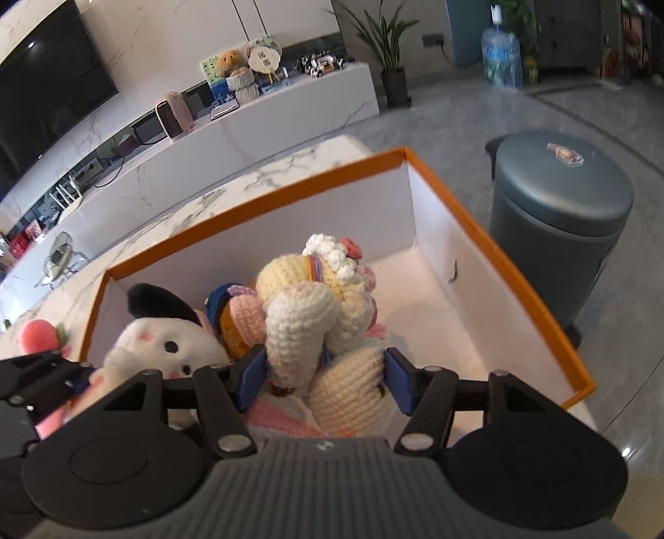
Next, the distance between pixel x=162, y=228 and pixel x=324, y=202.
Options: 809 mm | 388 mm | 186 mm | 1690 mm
388 mm
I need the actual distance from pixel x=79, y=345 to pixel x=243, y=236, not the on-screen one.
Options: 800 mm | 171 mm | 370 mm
370 mm
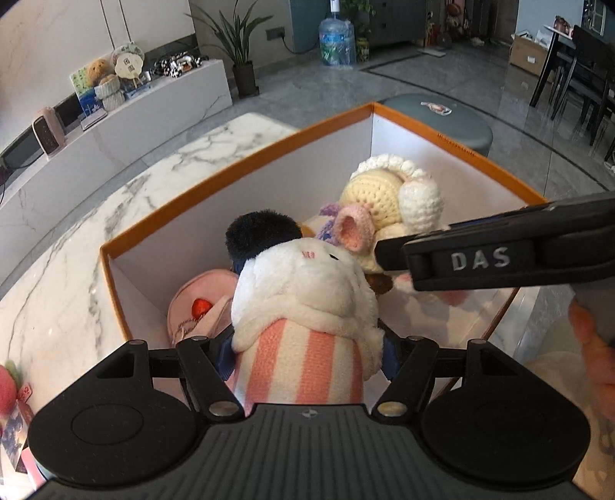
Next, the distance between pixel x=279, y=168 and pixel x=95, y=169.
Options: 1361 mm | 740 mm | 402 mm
1361 mm
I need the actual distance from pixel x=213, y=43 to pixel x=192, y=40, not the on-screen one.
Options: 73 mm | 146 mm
146 mm
